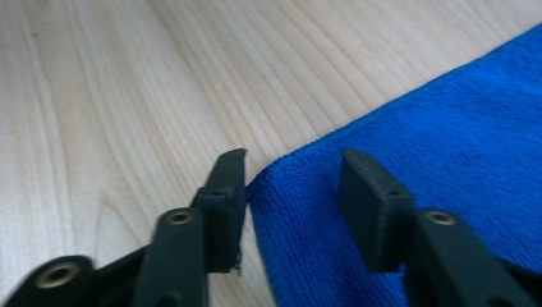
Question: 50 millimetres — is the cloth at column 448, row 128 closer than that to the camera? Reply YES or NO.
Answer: NO

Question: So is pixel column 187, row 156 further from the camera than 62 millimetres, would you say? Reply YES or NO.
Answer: YES

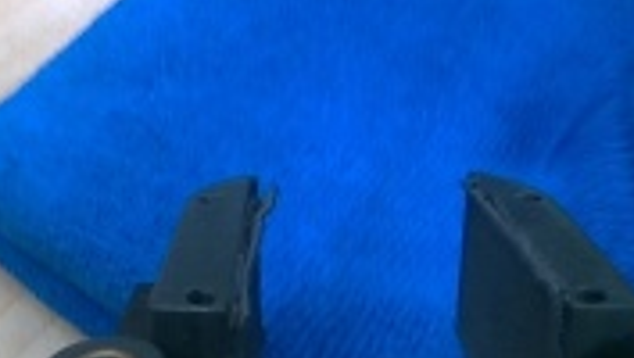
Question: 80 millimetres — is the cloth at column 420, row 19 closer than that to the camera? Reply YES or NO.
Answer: NO

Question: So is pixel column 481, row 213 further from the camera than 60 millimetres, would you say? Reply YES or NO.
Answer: YES

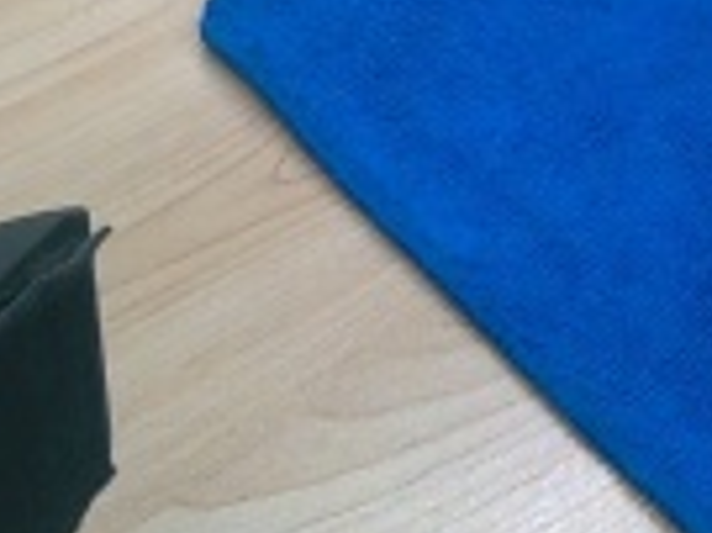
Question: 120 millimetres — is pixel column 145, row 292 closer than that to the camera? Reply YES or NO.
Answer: NO

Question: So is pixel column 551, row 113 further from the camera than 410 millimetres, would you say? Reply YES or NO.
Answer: NO

